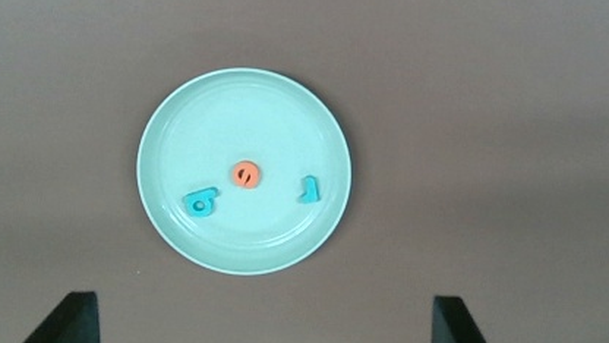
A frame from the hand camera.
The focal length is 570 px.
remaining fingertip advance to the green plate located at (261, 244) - 14.8 inches
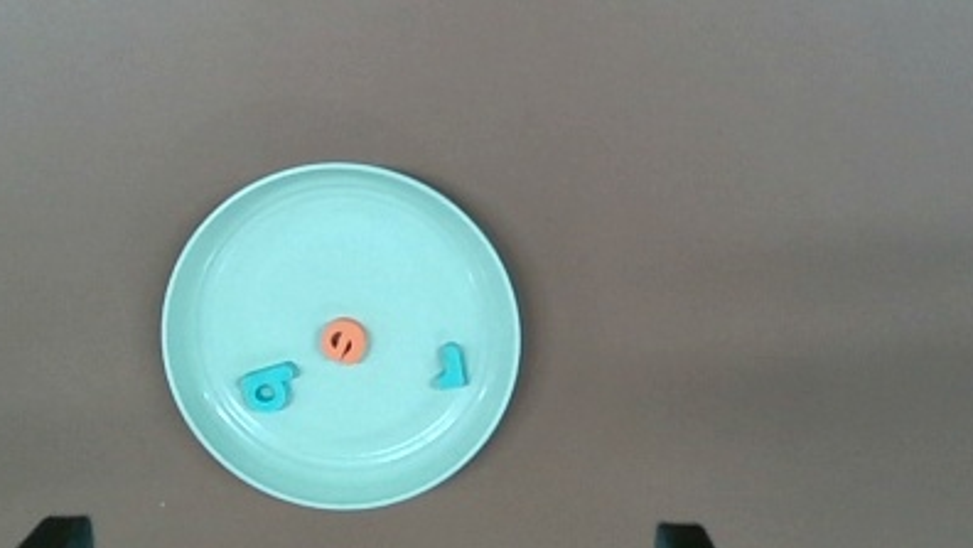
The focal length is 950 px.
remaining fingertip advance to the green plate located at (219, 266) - 14.7 inches
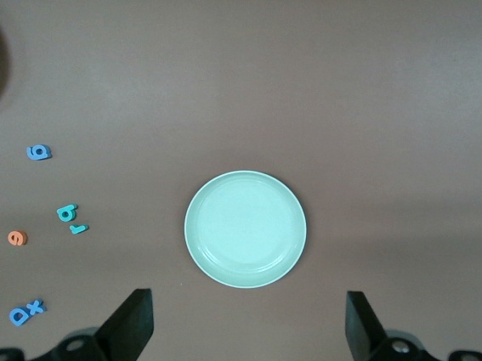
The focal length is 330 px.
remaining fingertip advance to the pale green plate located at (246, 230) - 15.2 inches
